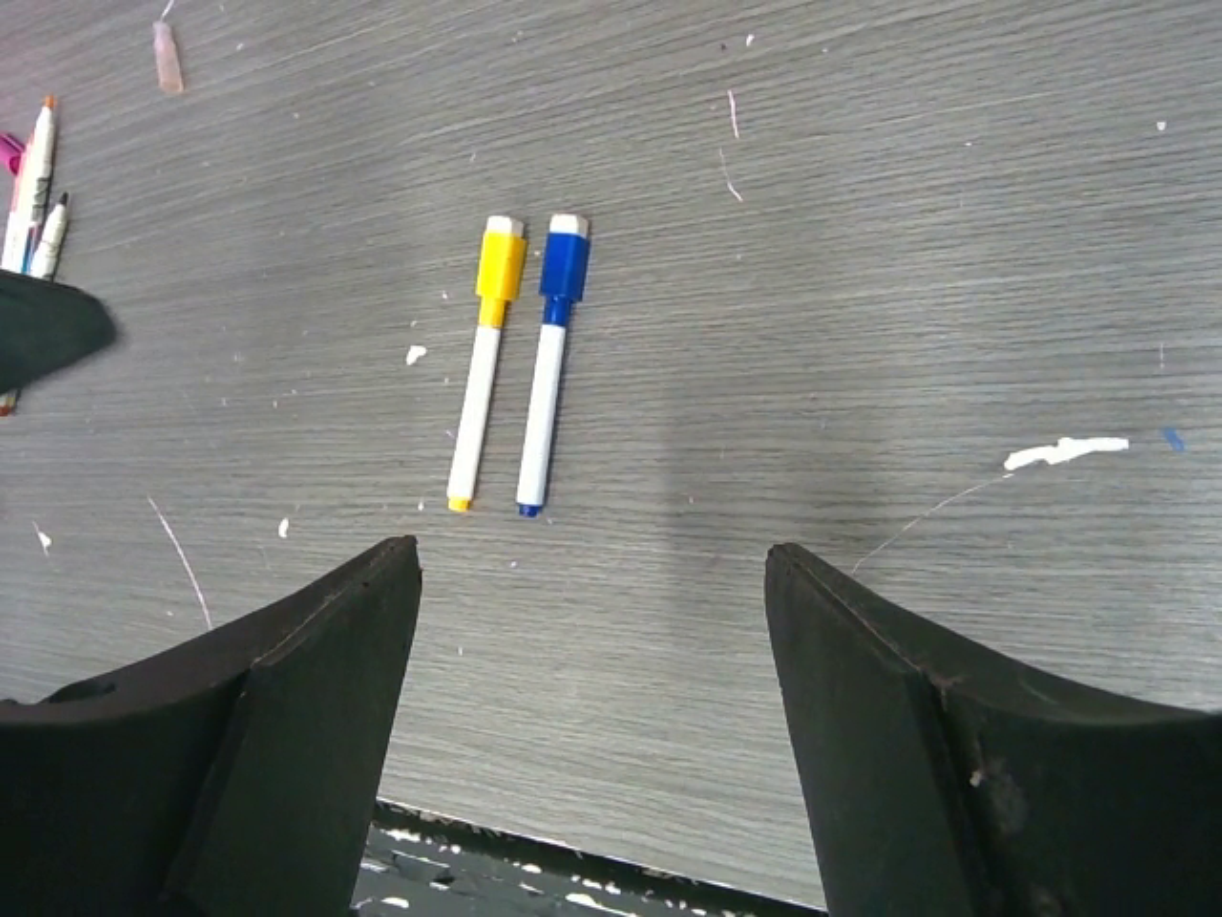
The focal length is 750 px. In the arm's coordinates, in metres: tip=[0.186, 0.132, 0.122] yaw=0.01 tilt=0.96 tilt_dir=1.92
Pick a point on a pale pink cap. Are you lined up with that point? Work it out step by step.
Pale pink cap: pixel (168, 58)
Where the gripper would land if lowered straight down: (740, 523)
Gap right in the picture ≈ -0.284 m
Gap up in the picture ≈ 0.223 m
Picture right, in the arm's axes = (cos(yaw), sin(yaw)) = (cos(0.01), sin(0.01)) = (1.000, 0.010)
Picture up, in the arm's axes = (-sin(yaw), cos(yaw)) = (-0.010, 1.000)
Move = gap right * picture right + gap up * picture up = -0.284 * (1.000, 0.010) + 0.223 * (-0.010, 1.000) = (-0.286, 0.220) m
New position = tip + move = (0.186, 0.132) + (-0.286, 0.220) = (-0.100, 0.352) m
Distance to move = sqrt((-0.286)^2 + 0.220^2) = 0.361 m
Lined up (within 0.02 m)? 0.361 >= 0.02, so no
